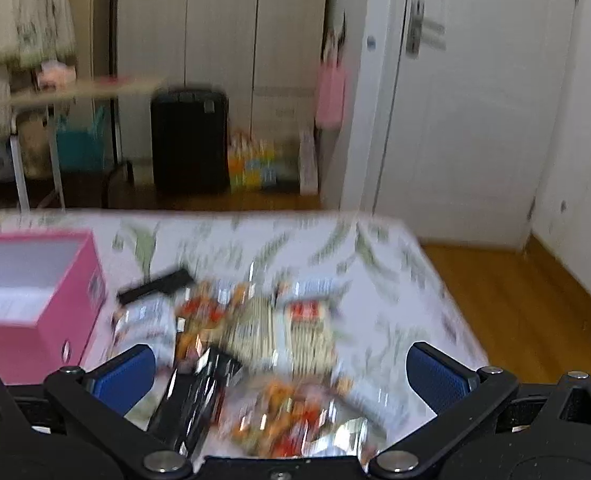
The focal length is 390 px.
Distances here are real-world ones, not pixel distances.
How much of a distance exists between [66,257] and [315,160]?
5.451 feet

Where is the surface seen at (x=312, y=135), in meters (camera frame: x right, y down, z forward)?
(0.093, -0.556, 2.054)

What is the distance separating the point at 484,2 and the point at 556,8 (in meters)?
0.39

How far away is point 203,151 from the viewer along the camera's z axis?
1.84 meters

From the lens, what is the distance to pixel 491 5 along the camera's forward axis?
1234 millimetres

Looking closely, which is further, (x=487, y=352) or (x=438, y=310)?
(x=487, y=352)

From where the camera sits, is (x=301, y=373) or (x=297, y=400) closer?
(x=297, y=400)

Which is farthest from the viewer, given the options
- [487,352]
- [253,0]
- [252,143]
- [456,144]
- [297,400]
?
[252,143]

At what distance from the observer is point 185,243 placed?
712 millimetres

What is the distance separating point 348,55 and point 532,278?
1.28m

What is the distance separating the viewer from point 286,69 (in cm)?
191.5

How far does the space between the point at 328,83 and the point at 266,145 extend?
553 mm

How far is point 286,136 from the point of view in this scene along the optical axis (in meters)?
2.09

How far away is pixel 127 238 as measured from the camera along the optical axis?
2.332ft

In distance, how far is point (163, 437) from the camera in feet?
1.12

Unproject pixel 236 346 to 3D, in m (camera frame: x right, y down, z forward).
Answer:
(-0.070, 0.127, 0.460)

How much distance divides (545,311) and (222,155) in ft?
5.37

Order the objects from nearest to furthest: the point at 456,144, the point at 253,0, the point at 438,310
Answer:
the point at 438,310 → the point at 456,144 → the point at 253,0

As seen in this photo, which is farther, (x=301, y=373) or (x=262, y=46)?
(x=262, y=46)

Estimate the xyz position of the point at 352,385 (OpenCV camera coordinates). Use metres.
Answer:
(0.064, 0.160, 0.415)

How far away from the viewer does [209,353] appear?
427mm

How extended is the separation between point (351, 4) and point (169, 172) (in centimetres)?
115.0

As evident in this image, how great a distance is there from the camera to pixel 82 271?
46.2 centimetres
